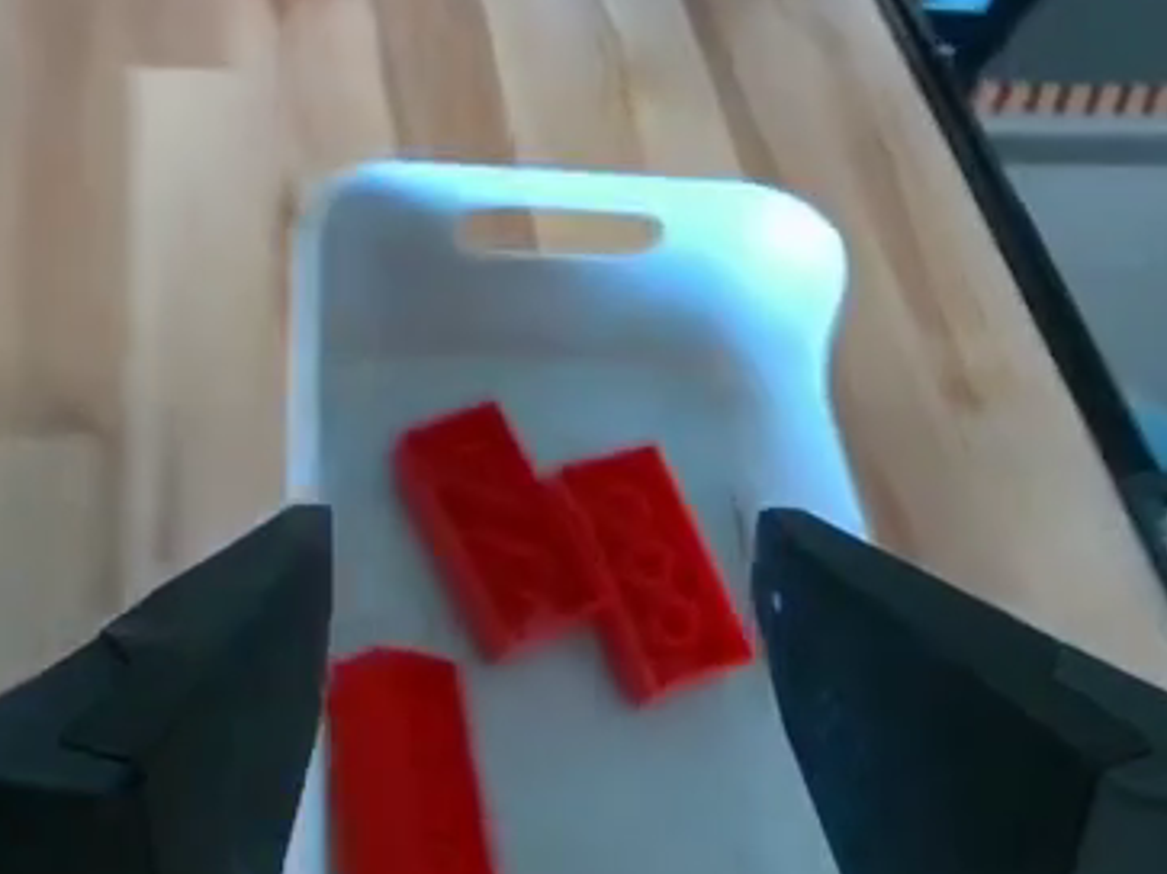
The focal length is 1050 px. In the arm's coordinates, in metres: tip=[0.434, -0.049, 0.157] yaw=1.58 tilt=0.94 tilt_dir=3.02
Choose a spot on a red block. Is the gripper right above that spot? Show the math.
Red block: pixel (406, 788)
Where the gripper would land: (409, 817)
Offset right in the image ≈ -0.001 m
Offset up in the image ≈ 0.006 m
Image right, in the arm's axes = (cos(yaw), sin(yaw)) = (cos(1.58), sin(1.58)) = (-0.009, 1.000)
Image up, in the arm's axes = (-sin(yaw), cos(yaw)) = (-1.000, -0.009)
Move = offset right × image right + offset up × image up = -0.001 × (-0.009, 1.000) + 0.006 × (-1.000, -0.009) = (-0.006, -0.001) m
Goal = tip + move = (0.434, -0.049) + (-0.006, -0.001) = (0.428, -0.050) m
Distance to move = √((-0.006)² + (-0.001)²) = 0.006 m
Lined up (within 0.02 m)? 0.006 < 0.02, so yes
